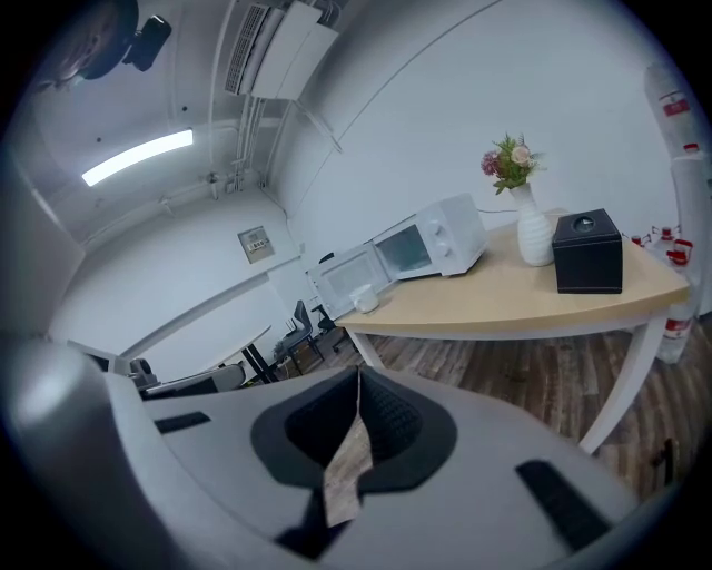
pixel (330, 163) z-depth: 1640 mm
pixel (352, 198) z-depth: 1677 mm
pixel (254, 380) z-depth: 2170 mm
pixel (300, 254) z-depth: 2978 mm
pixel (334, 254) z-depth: 2313 mm
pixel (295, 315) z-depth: 2301 mm
